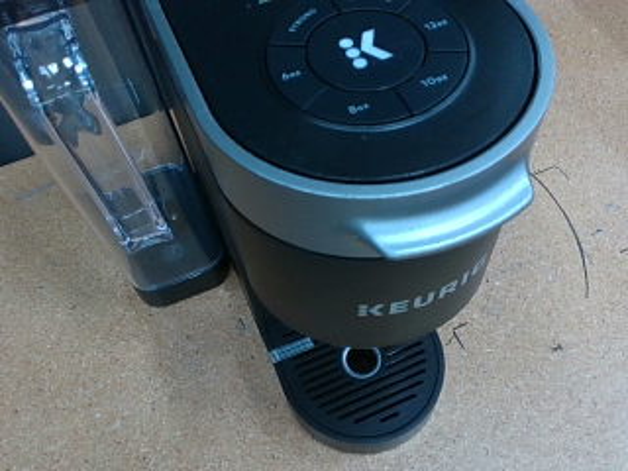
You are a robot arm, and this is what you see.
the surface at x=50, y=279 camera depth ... 51.1 cm
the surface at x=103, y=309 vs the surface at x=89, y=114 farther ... the surface at x=103, y=309
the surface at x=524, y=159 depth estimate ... 19.0 cm
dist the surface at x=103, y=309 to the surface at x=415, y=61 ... 38.0 cm
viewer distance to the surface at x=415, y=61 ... 20.0 cm
